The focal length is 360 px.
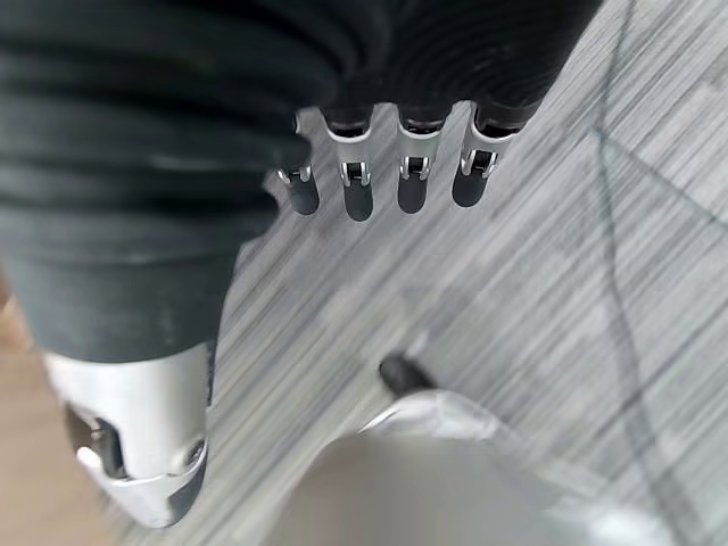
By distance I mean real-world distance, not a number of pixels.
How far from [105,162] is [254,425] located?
710 mm

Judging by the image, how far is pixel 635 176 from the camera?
0.56 metres

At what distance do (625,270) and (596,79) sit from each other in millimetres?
309

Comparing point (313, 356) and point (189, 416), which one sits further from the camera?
point (313, 356)

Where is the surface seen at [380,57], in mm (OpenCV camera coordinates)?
(6, -42, 66)

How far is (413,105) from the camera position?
0.291ft

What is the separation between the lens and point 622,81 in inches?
22.21

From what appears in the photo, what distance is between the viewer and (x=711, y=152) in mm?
533

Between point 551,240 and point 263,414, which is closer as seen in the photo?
point 551,240

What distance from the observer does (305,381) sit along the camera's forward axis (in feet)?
2.16

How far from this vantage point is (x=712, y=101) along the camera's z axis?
1.757 ft

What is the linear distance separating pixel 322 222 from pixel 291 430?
1.273ft

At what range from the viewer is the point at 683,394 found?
530 mm

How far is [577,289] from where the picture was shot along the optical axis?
0.57 meters

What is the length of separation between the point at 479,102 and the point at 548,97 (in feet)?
2.07

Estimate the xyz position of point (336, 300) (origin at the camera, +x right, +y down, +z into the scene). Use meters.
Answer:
(-0.017, 0.022, 0.651)

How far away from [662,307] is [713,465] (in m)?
0.24

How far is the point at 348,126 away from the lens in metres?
0.13

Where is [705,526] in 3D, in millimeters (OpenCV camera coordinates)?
(537, 355, 514)

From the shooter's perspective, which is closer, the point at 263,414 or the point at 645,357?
the point at 645,357

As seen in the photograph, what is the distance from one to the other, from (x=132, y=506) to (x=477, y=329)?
581 mm
